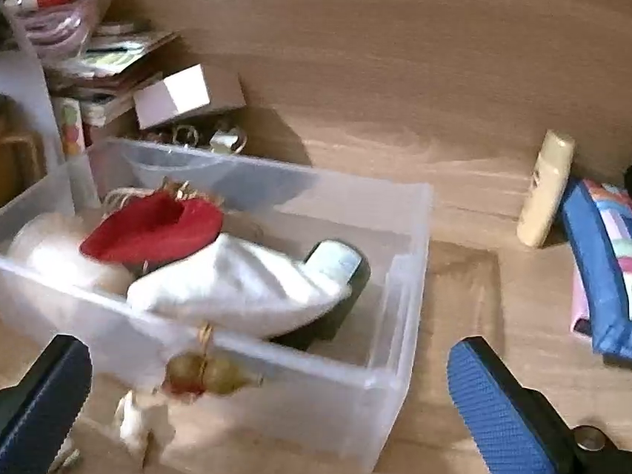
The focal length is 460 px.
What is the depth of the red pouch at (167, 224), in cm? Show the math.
True span ~ 8.5 cm
Endpoints: (87, 256), (216, 206)
Span in the image = sqrt((216 - 87)**2 + (256 - 206)**2) = 138 px
Depth = focal length * true span / span in the image = 460 * 8.5 / 138 = 28.3 cm
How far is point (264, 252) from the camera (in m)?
0.239
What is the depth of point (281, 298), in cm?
21.3
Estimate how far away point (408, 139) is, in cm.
39.5
